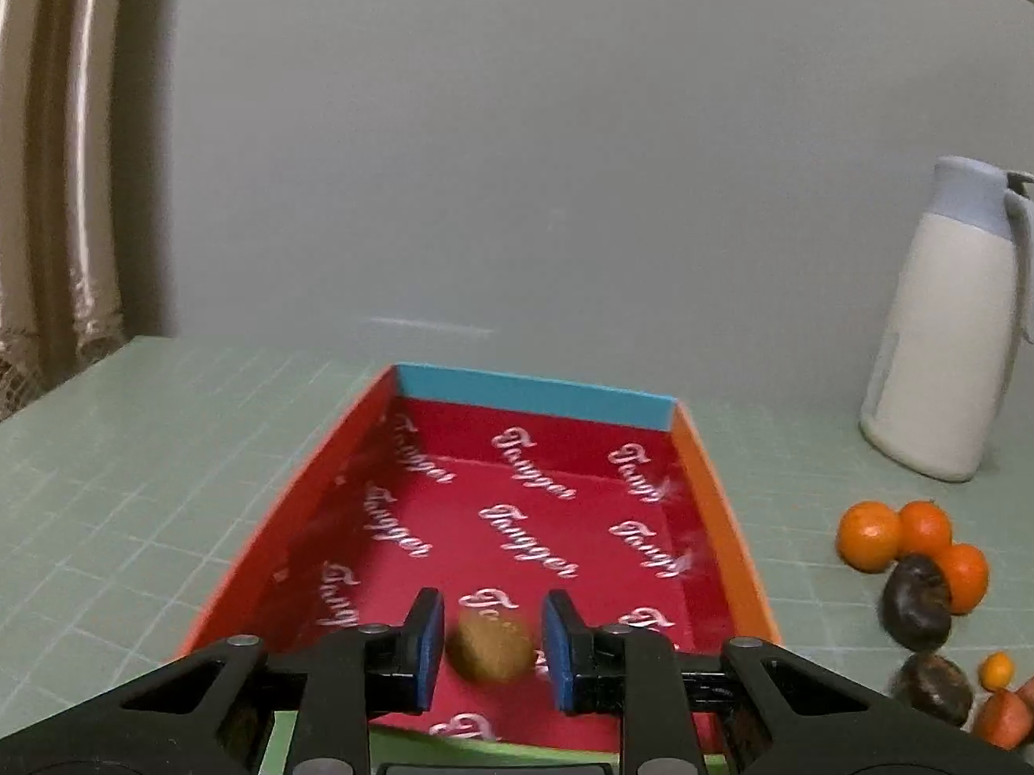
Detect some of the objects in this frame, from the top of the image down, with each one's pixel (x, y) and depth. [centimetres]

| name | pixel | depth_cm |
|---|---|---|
| red box | [496, 493] | 32.0 |
| orange fruit | [926, 529] | 26.8 |
| orange fruit | [868, 536] | 27.0 |
| orange fruit | [965, 569] | 23.6 |
| dark purple fruit | [914, 600] | 22.3 |
| dark purple fruit | [931, 684] | 17.3 |

